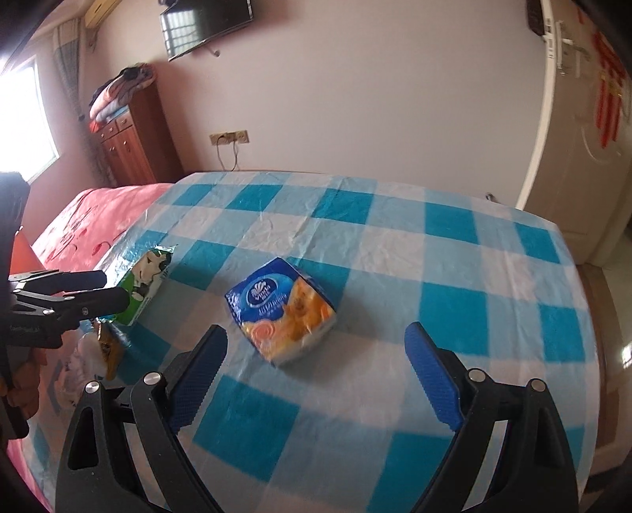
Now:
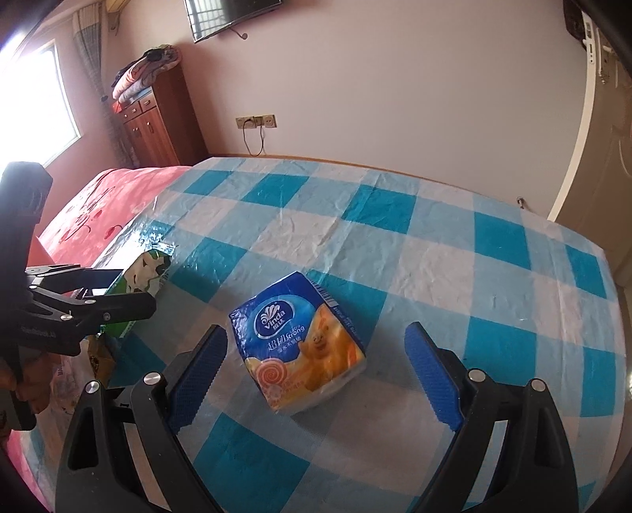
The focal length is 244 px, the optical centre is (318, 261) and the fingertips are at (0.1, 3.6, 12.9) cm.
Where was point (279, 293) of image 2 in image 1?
[265, 273]
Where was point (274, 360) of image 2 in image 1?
[264, 320]
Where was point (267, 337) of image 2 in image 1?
[257, 305]
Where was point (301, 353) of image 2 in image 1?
[285, 313]
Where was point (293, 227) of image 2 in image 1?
[272, 226]
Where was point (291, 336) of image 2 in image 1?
[276, 302]
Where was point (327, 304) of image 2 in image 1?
[302, 277]
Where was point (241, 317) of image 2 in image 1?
[235, 294]
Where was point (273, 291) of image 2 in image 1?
[259, 273]
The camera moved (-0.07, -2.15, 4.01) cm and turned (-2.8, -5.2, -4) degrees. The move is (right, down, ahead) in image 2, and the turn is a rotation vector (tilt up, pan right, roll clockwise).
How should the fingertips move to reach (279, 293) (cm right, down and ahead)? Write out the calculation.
Match in image 1: (265, 273)
Lens distortion: small
With the camera's turn undone = (265, 273) rotated by (2.8, 5.2, 4) degrees = (288, 258)
Shift in y = 258 - 293 = -35 px
Pixels from centre = 258 - 261 = -3 px
Depth = (focal length × move down - pixels from centre × move ahead) / shift = (244 × (-2.15) - (-3) × 4.01) / (-35) = (-524.6 - (-12.03)) / (-35) = -512.57 / (-35) = 14.6 cm
Right of the camera = (x - centre x) × depth / focal length = (279 - 318) × 14.6 / 244 = -2.3 cm
Down from the camera = (y - centre y) × depth / focal length = (293 - 261) × 14.6 / 244 = 1.9 cm
From the fingertips = (right, down, depth) - fingertips = (-2.3, 1.9, 14.6) - (0.1, 3.6, 12.9) = (-2.4, -1.7, 1.7) cm
Would closing now pinch that exact spot? no
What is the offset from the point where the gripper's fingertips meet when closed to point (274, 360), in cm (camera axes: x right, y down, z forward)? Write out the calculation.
Match in image 1: (264, 320)
Lens distortion: too large to triangulate
Estimated depth ≈ 11.6 cm
Right of the camera ≈ -2.2 cm
Down from the camera ≈ 5.1 cm
From the fingertips = (right, down, depth) - fingertips = (-2.2, 5.1, 11.6) - (0.1, 3.6, 12.9) = (-2.3, 1.5, -1.3) cm
Would closing now pinch that exact spot? maybe
